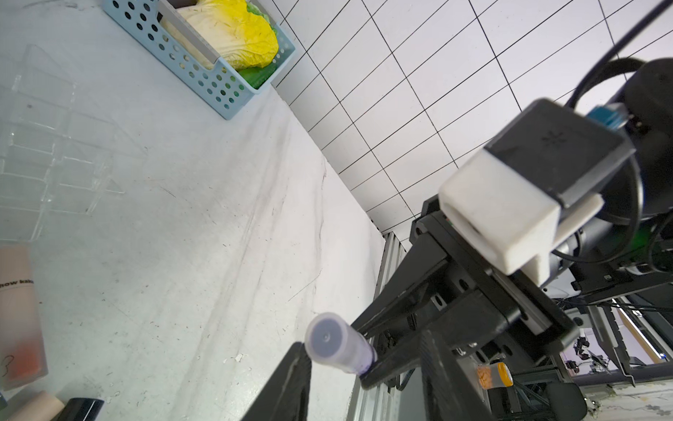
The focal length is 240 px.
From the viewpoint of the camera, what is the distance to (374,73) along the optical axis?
1.942ft

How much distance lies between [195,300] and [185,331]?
0.030m

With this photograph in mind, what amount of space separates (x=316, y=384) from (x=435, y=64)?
0.628 meters

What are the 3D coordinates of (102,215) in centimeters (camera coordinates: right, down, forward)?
(-22.3, 0.4, 25.1)

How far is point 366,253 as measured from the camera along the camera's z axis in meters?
0.603

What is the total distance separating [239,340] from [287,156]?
1.105ft

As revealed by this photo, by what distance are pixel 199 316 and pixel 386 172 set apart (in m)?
0.546

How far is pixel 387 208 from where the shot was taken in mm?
734

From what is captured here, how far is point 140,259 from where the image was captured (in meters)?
0.257

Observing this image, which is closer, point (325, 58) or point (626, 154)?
point (626, 154)

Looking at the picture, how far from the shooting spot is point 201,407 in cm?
24.4

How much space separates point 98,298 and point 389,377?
0.250m

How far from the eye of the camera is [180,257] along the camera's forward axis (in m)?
0.285

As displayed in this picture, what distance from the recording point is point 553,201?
67 mm

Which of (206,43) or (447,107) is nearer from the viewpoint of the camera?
(206,43)

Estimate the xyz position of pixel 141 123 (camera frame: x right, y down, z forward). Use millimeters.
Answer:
(-238, -100, 317)

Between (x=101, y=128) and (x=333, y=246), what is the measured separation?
0.372m

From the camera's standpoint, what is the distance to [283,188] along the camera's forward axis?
46.6 centimetres

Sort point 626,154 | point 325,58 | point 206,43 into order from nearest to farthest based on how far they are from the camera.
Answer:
point 626,154
point 206,43
point 325,58

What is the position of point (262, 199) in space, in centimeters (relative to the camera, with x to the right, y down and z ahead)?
(-12.0, -1.6, 41.5)

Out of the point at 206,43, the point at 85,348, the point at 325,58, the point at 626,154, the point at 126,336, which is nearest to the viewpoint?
the point at 626,154

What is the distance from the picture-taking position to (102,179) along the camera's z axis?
0.863ft

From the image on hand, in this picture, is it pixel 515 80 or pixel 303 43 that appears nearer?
pixel 515 80
